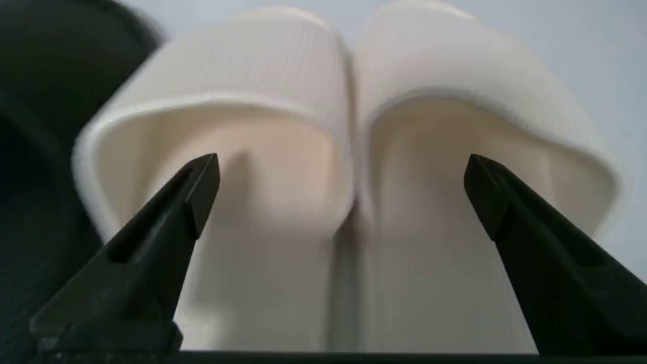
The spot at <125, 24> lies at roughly 193 millimeters from the camera.
